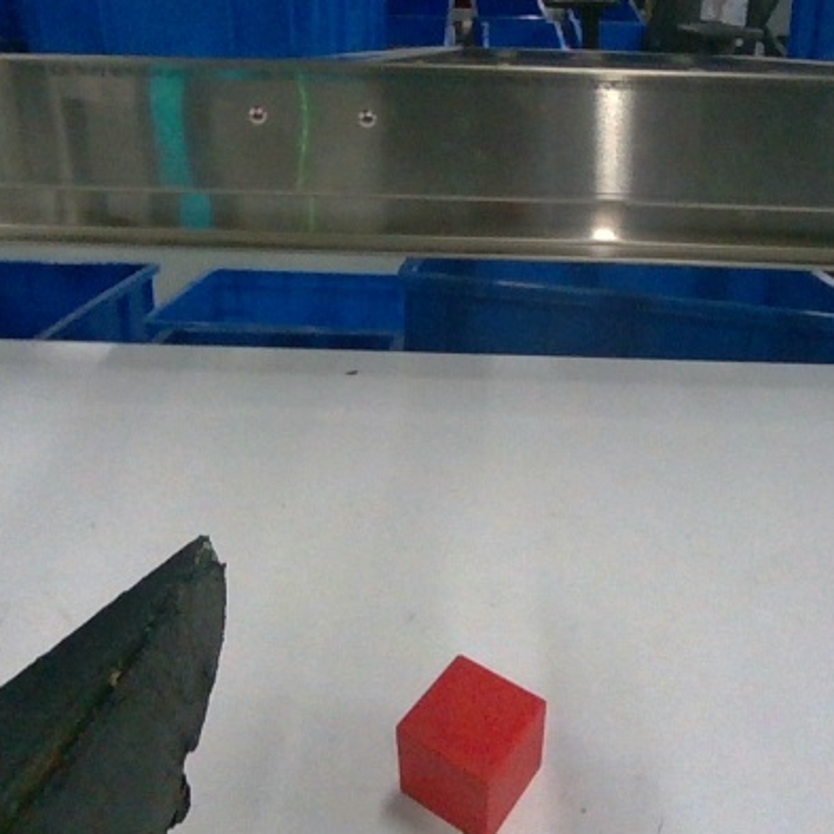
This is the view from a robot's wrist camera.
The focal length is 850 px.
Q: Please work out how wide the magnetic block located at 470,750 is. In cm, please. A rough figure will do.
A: Looks like 5cm.
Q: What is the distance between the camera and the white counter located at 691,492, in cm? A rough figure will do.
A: The white counter located at 691,492 sits about 42cm away.
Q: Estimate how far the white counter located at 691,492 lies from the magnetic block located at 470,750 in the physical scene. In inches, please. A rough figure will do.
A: The distance is about 8in.
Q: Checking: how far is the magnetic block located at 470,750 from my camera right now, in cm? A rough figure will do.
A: Depth: 25cm.
